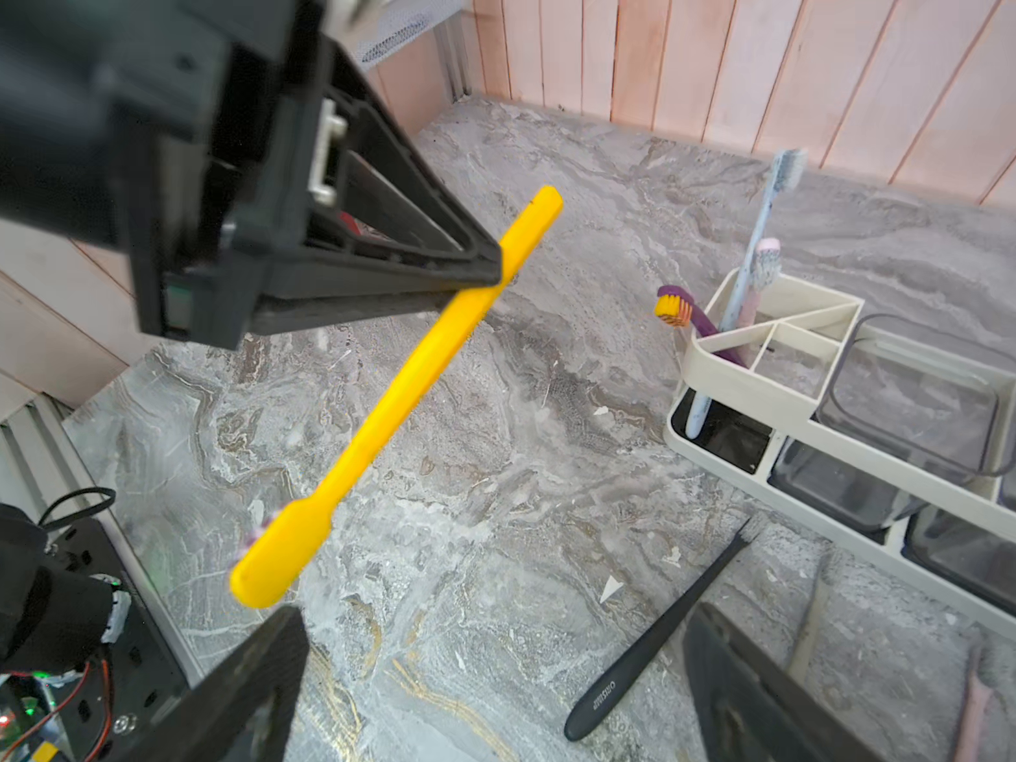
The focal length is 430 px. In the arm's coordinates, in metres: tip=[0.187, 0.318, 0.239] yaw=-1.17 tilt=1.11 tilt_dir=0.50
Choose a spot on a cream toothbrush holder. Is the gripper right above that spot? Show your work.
Cream toothbrush holder: at (752, 391)
Spot straight below the gripper: (572, 695)
Gap right in the image ≈ 0.124 m
Gap up in the image ≈ 0.134 m
Image right, in the arm's axes = (cos(yaw), sin(yaw)) = (cos(-1.17), sin(-1.17)) = (0.390, -0.921)
Image up, in the arm's axes = (-sin(yaw), cos(yaw)) = (0.921, 0.390)
Move = gap right × image right + gap up × image up = 0.124 × (0.390, -0.921) + 0.134 × (0.921, 0.390) = (0.172, -0.062) m
Target = tip + move = (0.187, 0.318) + (0.172, -0.062) = (0.359, 0.256) m
Length of the move = √(0.172² + (-0.062)²) = 0.183 m
Lined up (within 0.02 m)? 0.183 ≥ 0.02, so no
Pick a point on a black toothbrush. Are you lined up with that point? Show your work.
Black toothbrush: at (654, 648)
Spot straight below the gripper: (572, 695)
Gap right in the image ≈ 0.054 m
Gap up in the image ≈ 0.023 m
Image right, in the arm's axes = (cos(yaw), sin(yaw)) = (cos(-1.17), sin(-1.17)) = (0.390, -0.921)
Image up, in the arm's axes = (-sin(yaw), cos(yaw)) = (0.921, 0.390)
Move = gap right × image right + gap up × image up = 0.054 × (0.390, -0.921) + 0.023 × (0.921, 0.390) = (0.042, -0.041) m
Target = tip + move = (0.187, 0.318) + (0.042, -0.041) = (0.229, 0.277) m
Length of the move = √(0.042² + (-0.041)²) = 0.059 m
Lined up (within 0.02 m)? 0.059 ≥ 0.02, so no
